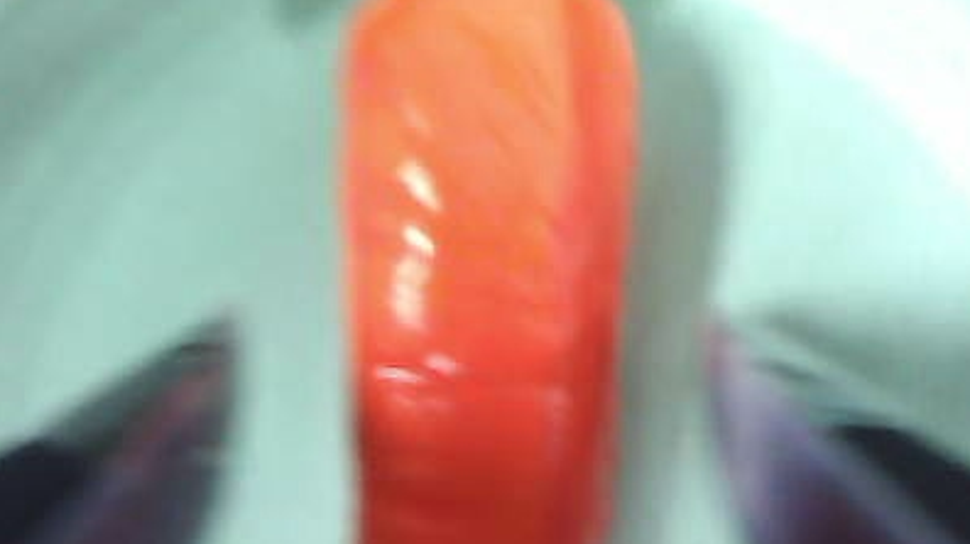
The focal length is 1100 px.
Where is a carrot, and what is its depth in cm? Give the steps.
Location: (491, 64)
Edges: (353, 329), (616, 329)
Apparent span = 616 − 353 = 263 px
Actual span ≈ 3.0 cm
Distance = focal length × actual span ÷ apparent span = 1100 × 3.0 ÷ 263 = 12.5 cm
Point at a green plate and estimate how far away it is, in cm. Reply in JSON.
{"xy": [941, 170], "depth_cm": 14.7}
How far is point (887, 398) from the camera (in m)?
0.142
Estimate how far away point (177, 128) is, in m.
0.179
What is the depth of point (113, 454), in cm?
9.5
